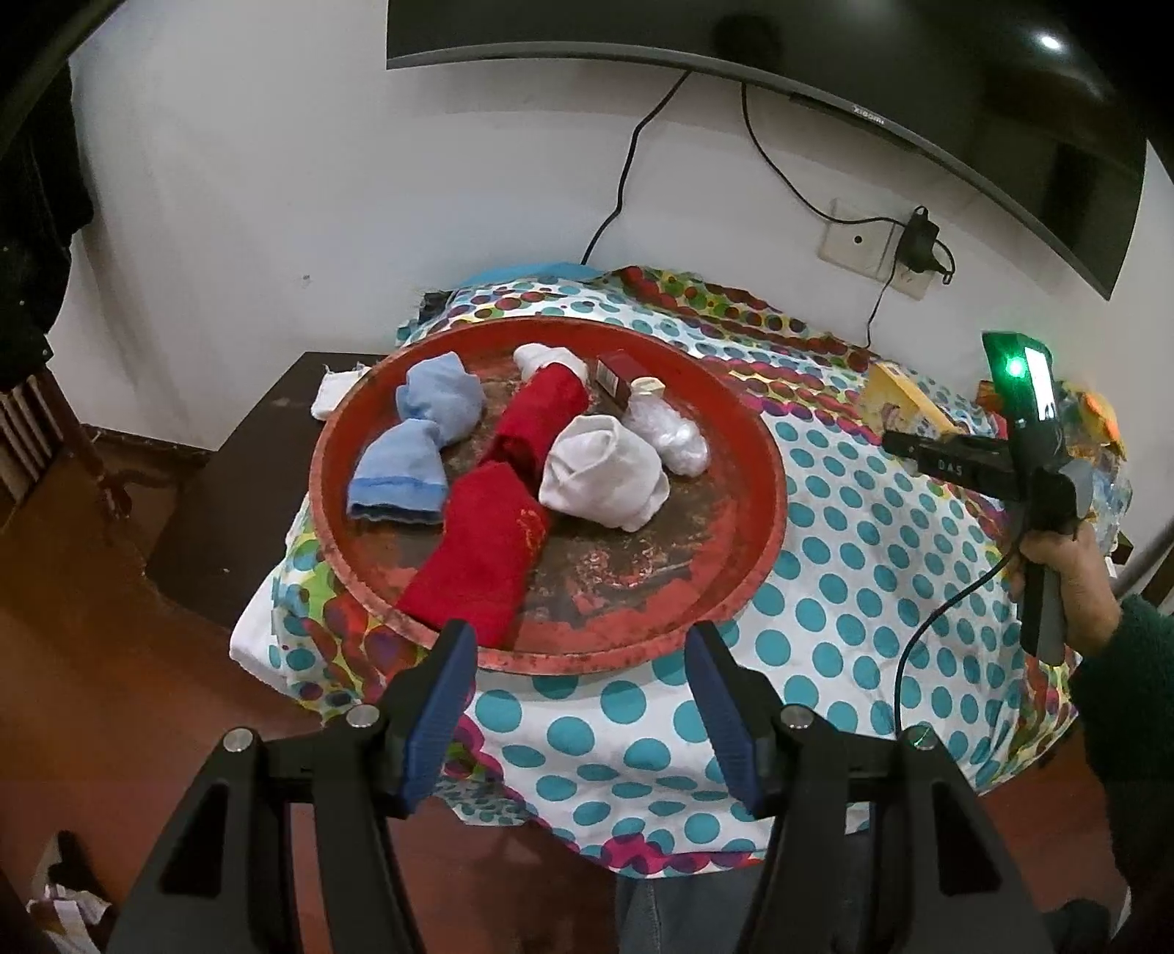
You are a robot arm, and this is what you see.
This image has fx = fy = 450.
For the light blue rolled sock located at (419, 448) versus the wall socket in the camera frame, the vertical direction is down.
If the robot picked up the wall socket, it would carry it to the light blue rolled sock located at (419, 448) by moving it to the left in the frame.
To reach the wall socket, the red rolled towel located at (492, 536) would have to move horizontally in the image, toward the right.
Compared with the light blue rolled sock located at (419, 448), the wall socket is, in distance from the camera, farther.
